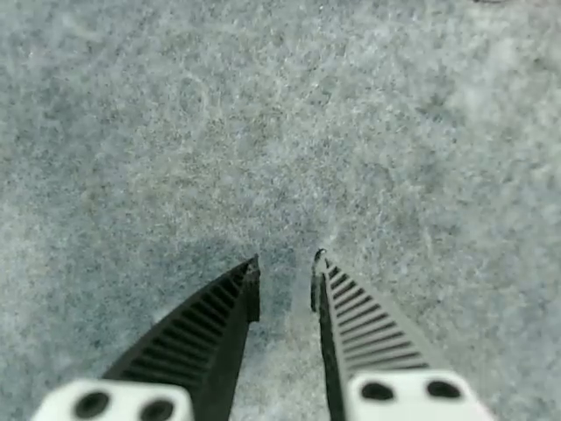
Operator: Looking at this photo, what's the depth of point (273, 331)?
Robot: 14.0 centimetres
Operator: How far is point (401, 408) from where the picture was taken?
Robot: 6.9 centimetres
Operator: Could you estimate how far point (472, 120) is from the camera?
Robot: 12.3 centimetres
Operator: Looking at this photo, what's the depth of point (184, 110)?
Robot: 14.3 centimetres
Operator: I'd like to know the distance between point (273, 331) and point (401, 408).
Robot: 7.6 centimetres
